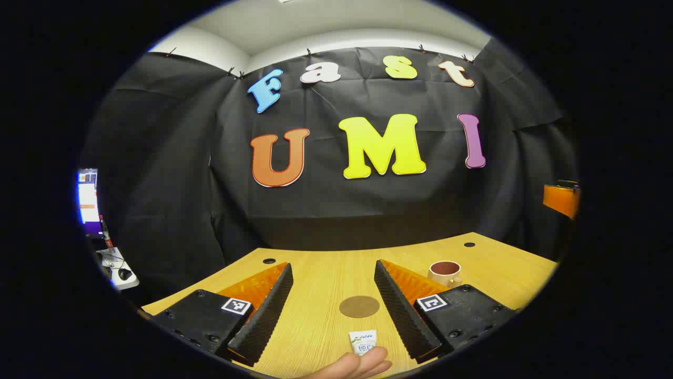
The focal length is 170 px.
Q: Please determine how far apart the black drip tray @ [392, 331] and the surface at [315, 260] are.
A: The camera can't see the black drip tray from here.
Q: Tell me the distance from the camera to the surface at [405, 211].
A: It's roughly 64.9cm from the lens.
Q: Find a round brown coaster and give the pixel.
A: [359, 306]
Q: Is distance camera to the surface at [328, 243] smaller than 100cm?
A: Yes
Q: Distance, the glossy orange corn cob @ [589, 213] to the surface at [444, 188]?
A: I'd need a view that shows the glossy orange corn cob, and this one doesn't.
